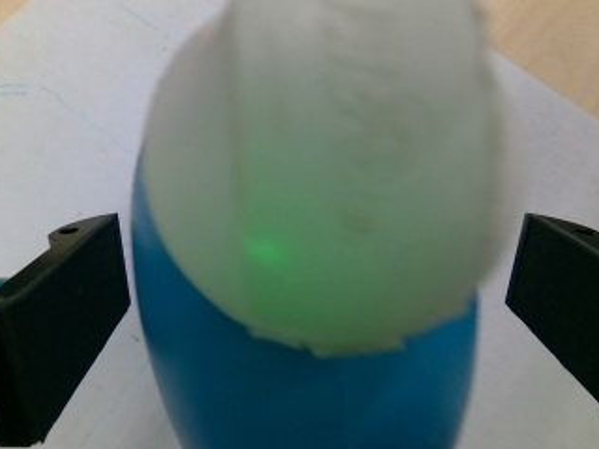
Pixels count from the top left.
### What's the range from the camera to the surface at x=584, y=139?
0.257 m

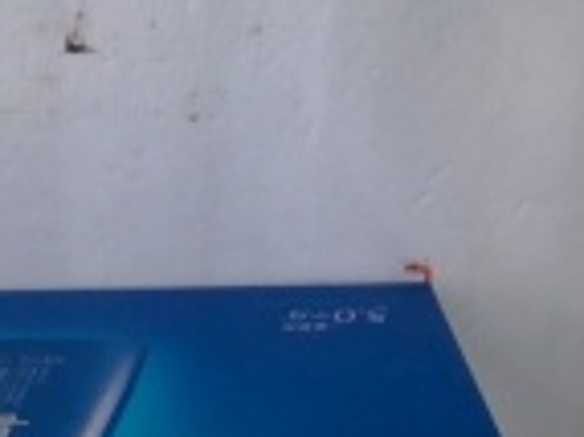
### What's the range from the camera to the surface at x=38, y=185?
0.291 m

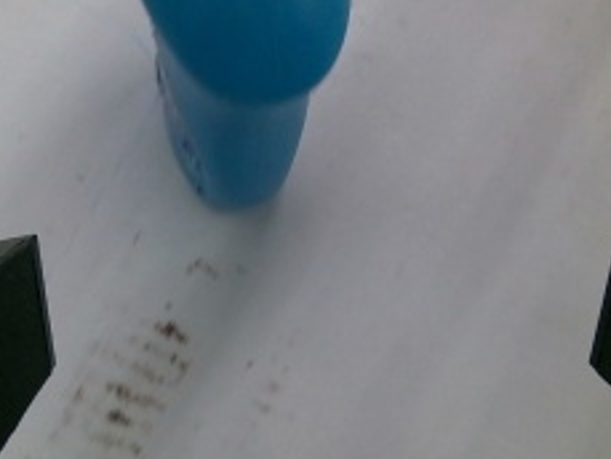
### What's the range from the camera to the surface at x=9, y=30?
0.277 m

